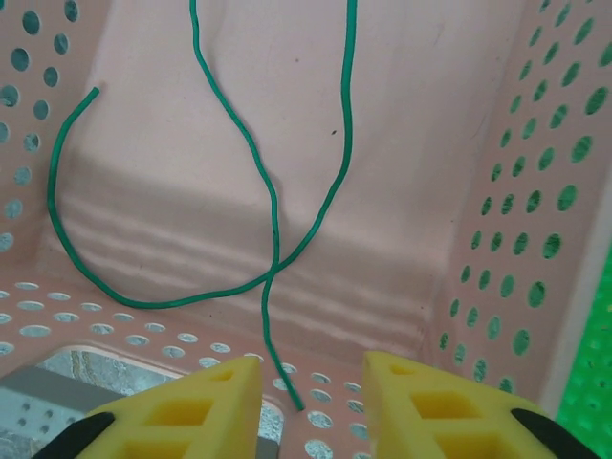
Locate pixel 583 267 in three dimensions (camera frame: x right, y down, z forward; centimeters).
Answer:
(7.2, 1.0, 9.6)

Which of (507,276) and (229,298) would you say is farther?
(229,298)

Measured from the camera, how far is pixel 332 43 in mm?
176

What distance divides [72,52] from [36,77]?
0.072 ft

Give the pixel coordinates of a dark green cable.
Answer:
(273, 220)

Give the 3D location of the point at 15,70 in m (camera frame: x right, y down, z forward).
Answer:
(-0.113, -0.062, 0.143)

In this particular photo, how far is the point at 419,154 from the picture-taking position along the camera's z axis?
175 mm

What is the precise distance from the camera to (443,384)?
0.238ft

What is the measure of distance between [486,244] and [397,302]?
1.95 inches

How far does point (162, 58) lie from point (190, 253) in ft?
0.311

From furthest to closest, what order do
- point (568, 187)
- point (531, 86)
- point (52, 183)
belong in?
point (52, 183)
point (531, 86)
point (568, 187)

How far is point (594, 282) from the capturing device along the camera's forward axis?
9.5 cm

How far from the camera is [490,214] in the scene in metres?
0.151

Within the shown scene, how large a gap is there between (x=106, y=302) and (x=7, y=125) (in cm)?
8.3

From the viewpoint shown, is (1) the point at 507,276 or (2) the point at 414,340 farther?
(2) the point at 414,340

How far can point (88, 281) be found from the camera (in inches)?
7.08

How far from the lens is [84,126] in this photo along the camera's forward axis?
0.179 m

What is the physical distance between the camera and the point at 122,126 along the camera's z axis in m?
0.179
